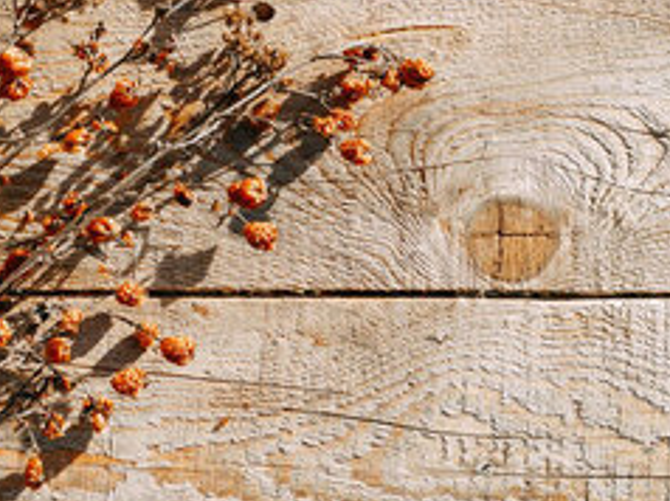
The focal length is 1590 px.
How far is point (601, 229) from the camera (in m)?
0.498
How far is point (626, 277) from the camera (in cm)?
49.7
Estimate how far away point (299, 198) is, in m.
0.492
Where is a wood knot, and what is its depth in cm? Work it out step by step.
Pixel: (513, 240)
Endpoints: (468, 243), (561, 235)
Apparent size = √((561 − 468)² + (243 − 235)²) = 93 px
Real size ≈ 2.9 cm
Depth = focal length × real size ÷ apparent size = 1590 × 2.9 ÷ 93 = 49.6 cm
